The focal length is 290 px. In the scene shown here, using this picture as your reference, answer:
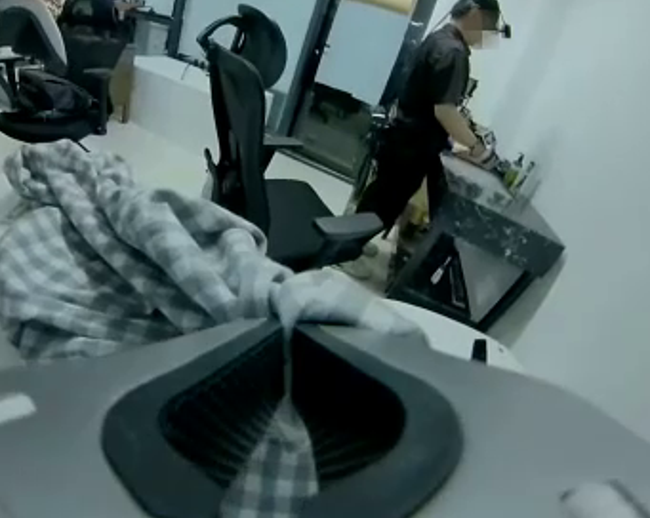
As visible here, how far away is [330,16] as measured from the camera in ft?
6.343

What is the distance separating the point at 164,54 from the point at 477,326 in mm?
3811

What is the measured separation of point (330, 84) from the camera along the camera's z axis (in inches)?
90.90

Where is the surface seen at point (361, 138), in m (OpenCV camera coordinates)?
(0.375, -1.159, 2.641)

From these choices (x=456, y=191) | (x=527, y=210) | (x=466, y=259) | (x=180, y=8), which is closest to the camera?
(x=456, y=191)

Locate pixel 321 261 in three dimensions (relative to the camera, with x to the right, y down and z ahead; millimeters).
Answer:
(-11, 9, 899)

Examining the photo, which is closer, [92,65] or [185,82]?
[92,65]

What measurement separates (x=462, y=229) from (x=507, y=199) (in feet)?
1.209

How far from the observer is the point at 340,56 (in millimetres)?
2133

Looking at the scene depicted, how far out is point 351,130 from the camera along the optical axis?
262.3cm

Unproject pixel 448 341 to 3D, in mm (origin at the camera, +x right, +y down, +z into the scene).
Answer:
(389, 272, 918)

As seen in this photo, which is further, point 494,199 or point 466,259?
point 466,259

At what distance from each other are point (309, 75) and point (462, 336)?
2.447m

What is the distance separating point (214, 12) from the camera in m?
2.088

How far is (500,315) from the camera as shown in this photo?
1149 millimetres

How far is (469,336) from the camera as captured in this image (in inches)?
37.58

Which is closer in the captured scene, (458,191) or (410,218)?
(458,191)

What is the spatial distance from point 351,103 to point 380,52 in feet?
1.818

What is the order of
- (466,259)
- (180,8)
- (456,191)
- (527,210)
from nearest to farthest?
(456,191), (527,210), (466,259), (180,8)

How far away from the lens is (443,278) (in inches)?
54.34

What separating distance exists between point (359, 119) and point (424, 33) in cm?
97.4

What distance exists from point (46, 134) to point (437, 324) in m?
1.777

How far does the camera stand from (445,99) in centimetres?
102.5
